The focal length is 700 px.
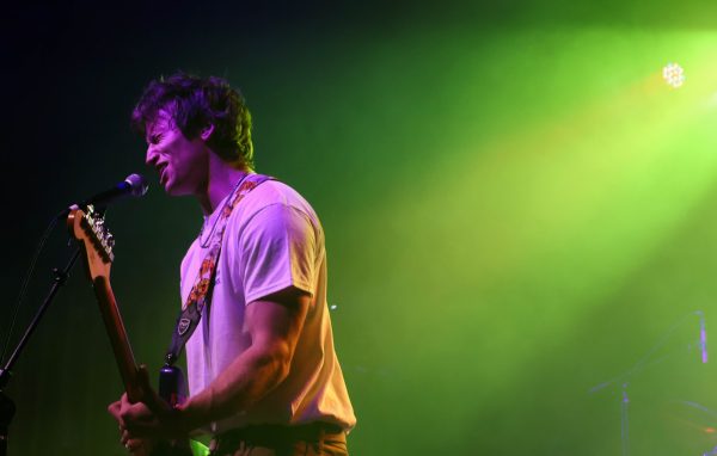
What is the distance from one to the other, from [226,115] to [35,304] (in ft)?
10.6

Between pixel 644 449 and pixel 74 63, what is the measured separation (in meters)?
5.27

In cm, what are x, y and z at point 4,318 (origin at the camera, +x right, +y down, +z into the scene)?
(-241, 61, 475)

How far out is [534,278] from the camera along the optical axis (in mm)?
5875

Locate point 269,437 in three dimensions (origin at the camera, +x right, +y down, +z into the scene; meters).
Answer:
(-0.22, 0.52, 1.72)

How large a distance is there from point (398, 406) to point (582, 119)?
2.94 meters

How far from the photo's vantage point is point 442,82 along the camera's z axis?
598 centimetres

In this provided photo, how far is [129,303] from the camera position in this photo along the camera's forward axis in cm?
513

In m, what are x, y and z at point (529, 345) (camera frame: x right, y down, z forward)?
(1.41, 0.97, 5.74)

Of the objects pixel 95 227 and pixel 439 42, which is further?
pixel 439 42

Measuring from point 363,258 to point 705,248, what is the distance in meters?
2.95

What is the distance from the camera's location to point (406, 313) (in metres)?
5.65

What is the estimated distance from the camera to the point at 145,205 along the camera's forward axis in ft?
17.3

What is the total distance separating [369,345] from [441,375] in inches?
24.5

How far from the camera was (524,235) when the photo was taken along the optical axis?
19.4 feet

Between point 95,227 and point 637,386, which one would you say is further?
point 637,386

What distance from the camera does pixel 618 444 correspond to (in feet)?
17.9

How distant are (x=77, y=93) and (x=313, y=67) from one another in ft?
6.07

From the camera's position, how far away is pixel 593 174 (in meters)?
6.07

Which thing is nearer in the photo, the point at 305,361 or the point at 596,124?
the point at 305,361

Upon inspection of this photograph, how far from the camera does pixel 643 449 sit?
5.47 metres
